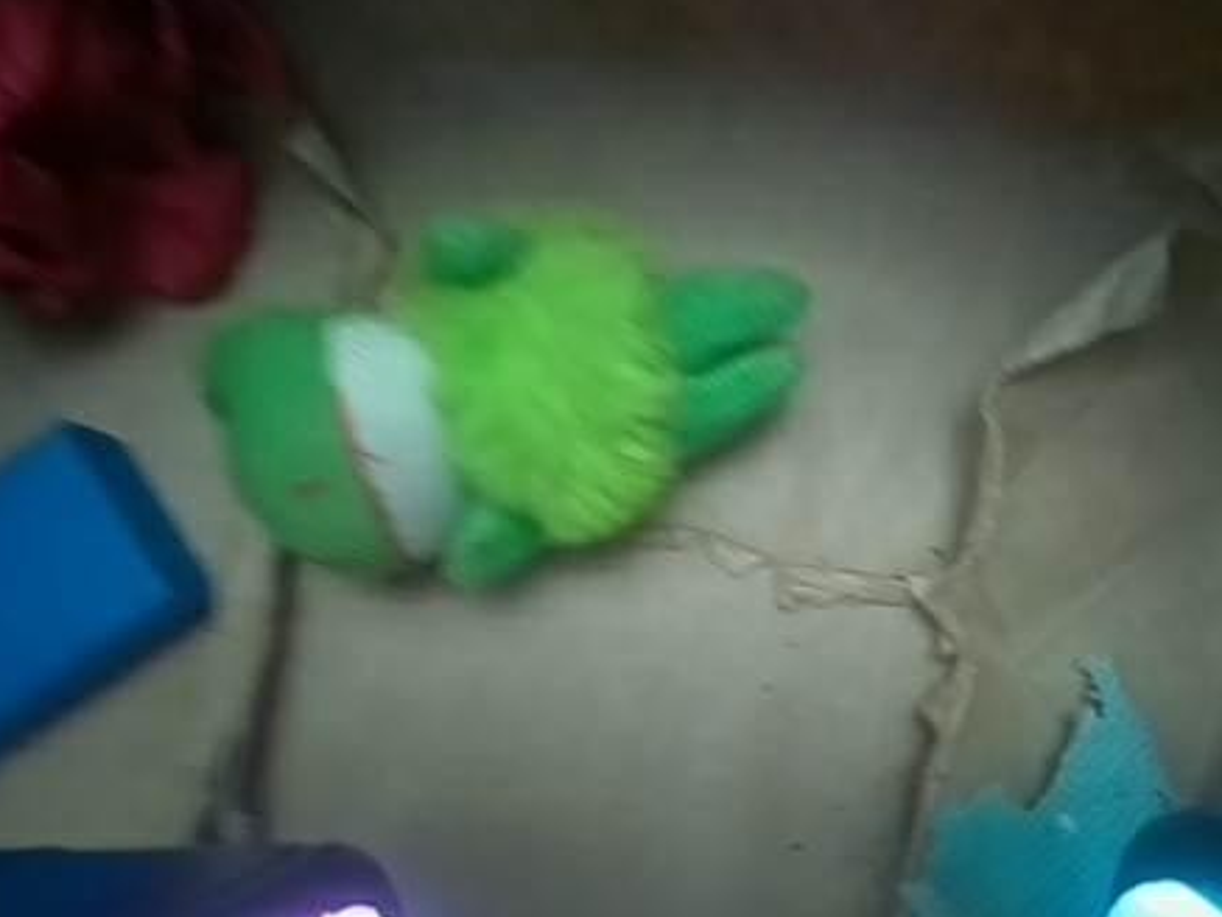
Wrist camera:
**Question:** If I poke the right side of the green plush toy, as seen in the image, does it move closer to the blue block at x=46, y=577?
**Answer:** Yes.

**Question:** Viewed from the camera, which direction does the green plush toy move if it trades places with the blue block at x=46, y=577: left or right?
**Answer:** Left.

